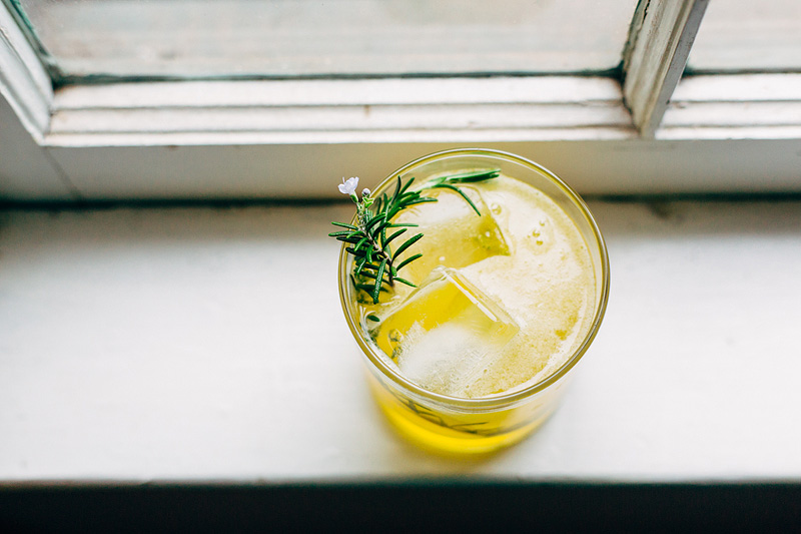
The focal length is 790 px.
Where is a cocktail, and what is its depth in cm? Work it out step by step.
Pixel: (471, 294)
Edge pixels: (465, 450), (477, 149)
Size in the image = sqrt((477 - 465)^2 + (450 - 149)^2) = 301 px
Physical size: about 9.8 cm
Depth = focal length * physical size / size in the image = 790 * 9.8 / 301 = 25.7 cm
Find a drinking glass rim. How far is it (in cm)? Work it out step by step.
Pixel: (501, 397)
Edge pixels: (396, 383), (575, 192)
Size in the image = sqrt((575 - 396)^2 + (383 - 192)^2) = 262 px
Physical size: about 7.9 cm
Depth = focal length * physical size / size in the image = 790 * 7.9 / 262 = 23.8 cm
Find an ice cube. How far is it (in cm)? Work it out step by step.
Pixel: (445, 333)
Edge pixels: (378, 345), (514, 321)
Size in the image = sqrt((514 - 378)^2 + (345 - 321)^2) = 138 px
Physical size: about 4.3 cm
Depth = focal length * physical size / size in the image = 790 * 4.3 / 138 = 24.6 cm
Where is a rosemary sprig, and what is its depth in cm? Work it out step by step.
Pixel: (380, 223)
Edge pixels: (352, 274), (495, 169)
Size in the image = sqrt((495 - 352)^2 + (274 - 169)^2) = 177 px
Physical size: about 5.6 cm
Depth = focal length * physical size / size in the image = 790 * 5.6 / 177 = 25.0 cm
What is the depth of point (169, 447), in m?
0.29
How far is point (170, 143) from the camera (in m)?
0.30
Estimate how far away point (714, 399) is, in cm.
29.4
